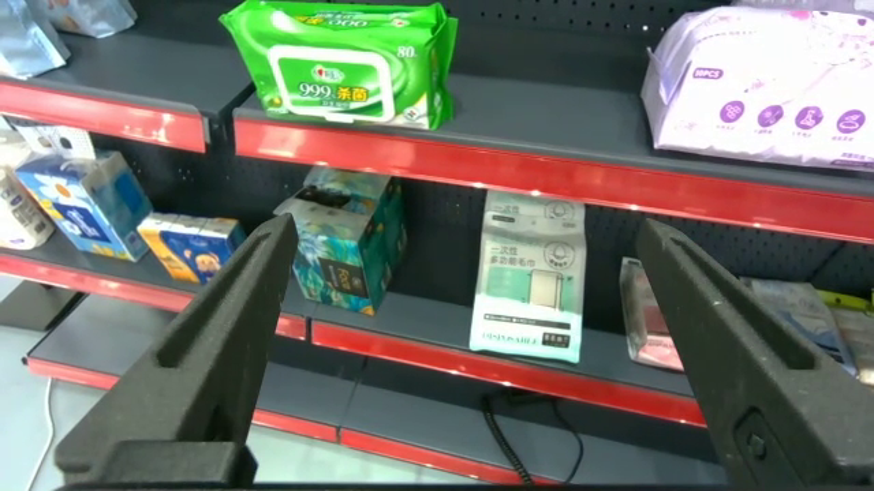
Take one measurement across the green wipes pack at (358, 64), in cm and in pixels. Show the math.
Physical size ≈ 19.0 cm
Edge pixels: (243, 61), (448, 67)
Size in the image = sqrt((448 - 243)^2 + (67 - 61)^2) = 205 px
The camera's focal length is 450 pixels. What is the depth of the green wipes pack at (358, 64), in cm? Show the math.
Depth = focal length * physical size / size in the image = 450 * 19.0 / 205 = 41.7 cm
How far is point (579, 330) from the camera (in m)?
0.69
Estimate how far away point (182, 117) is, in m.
0.46
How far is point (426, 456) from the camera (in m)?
0.94
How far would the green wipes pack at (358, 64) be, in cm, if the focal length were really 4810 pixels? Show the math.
Depth = focal length * physical size / size in the image = 4810 * 19.0 / 205 = 445.8 cm
